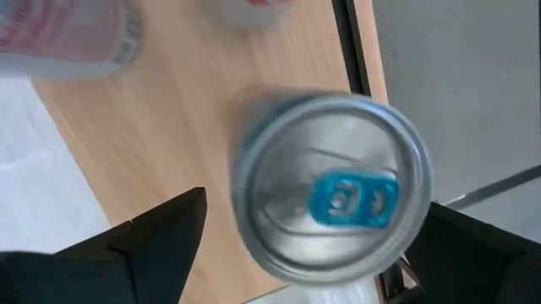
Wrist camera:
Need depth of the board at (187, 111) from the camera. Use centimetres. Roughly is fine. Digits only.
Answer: 23
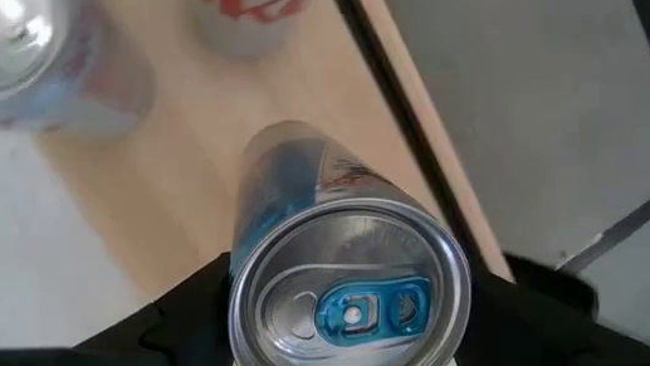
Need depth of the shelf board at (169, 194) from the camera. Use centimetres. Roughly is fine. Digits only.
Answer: 24
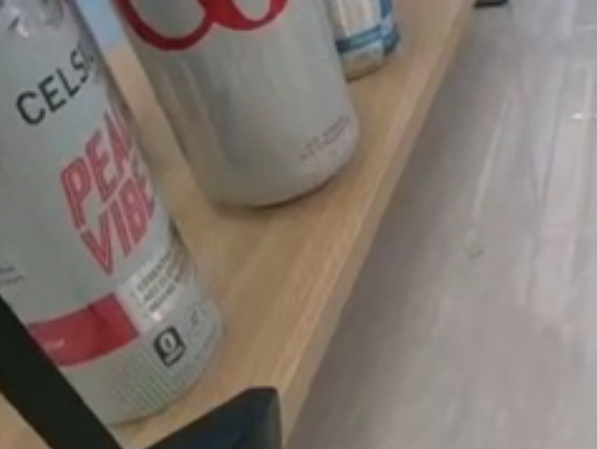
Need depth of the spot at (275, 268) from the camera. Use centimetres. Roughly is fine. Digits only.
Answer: 28
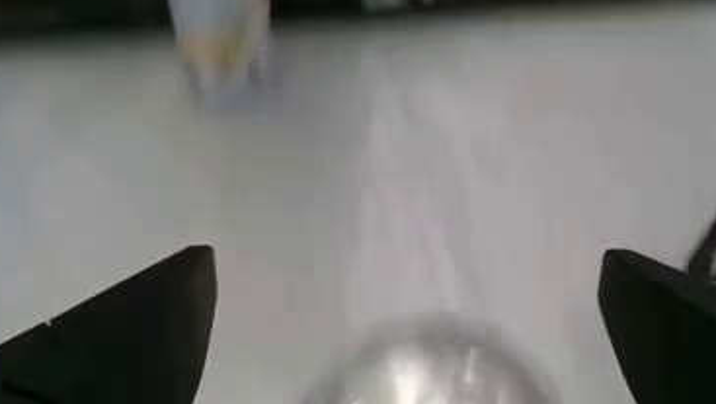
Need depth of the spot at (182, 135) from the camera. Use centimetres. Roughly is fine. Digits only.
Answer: 37
